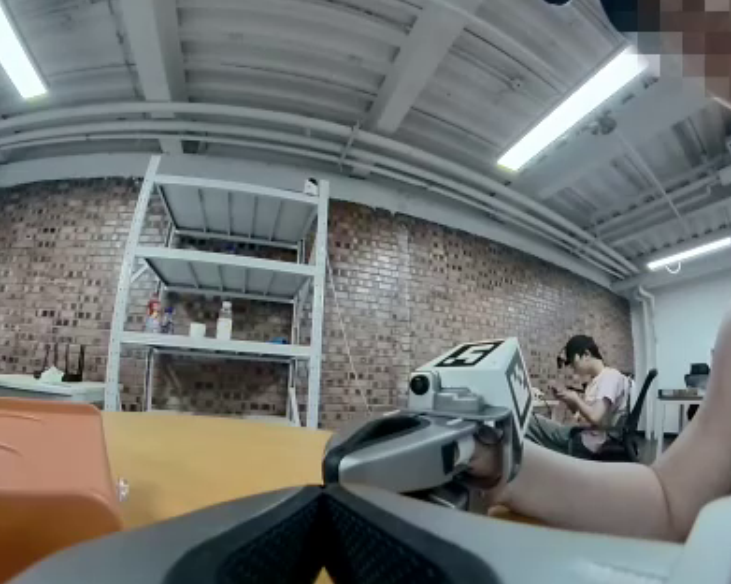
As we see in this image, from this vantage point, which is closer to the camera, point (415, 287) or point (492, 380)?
point (492, 380)

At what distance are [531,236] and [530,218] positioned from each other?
469mm

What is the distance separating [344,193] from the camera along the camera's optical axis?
2465 millimetres

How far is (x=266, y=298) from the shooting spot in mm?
1804

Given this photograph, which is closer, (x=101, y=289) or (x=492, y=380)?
(x=492, y=380)

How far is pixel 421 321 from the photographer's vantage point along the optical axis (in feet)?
7.902

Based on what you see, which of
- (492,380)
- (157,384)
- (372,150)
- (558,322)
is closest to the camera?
(492,380)

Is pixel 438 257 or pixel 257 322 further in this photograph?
pixel 438 257

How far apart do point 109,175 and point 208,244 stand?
108.5 cm

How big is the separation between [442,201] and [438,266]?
2.346 ft

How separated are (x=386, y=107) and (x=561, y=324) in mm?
3088

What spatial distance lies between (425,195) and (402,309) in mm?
1203

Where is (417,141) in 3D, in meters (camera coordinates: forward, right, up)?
(2.494, 0.489, 1.348)

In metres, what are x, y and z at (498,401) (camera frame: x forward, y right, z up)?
(0.192, 0.100, -0.076)

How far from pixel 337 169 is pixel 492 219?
175.4 centimetres

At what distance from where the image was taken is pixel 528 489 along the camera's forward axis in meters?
0.226

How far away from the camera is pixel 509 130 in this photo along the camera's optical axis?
2.342 metres

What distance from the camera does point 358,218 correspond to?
246.2cm

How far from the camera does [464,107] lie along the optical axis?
216.6cm

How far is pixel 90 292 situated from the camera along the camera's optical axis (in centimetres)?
136.8

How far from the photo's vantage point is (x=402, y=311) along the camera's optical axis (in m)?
2.360

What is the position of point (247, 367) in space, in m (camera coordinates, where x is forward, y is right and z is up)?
(1.661, -0.756, -0.478)

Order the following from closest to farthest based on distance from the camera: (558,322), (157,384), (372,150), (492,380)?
1. (492,380)
2. (157,384)
3. (372,150)
4. (558,322)
